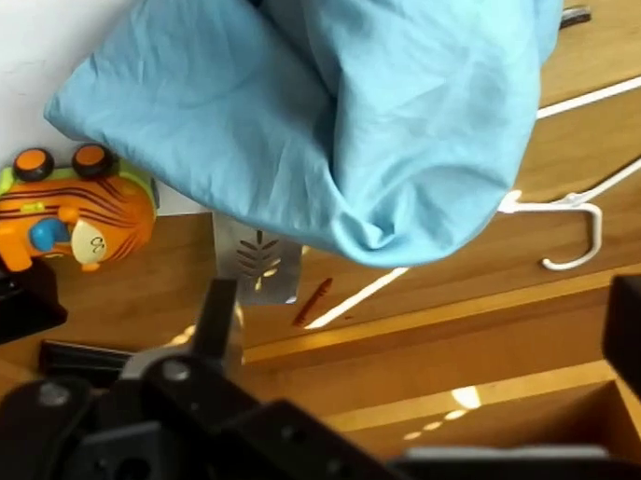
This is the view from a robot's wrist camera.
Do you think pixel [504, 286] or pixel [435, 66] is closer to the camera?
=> Pixel [435, 66] is closer to the camera.
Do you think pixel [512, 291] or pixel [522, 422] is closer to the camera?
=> Pixel [522, 422] is closer to the camera.
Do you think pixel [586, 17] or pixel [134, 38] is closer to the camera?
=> Pixel [134, 38] is closer to the camera.
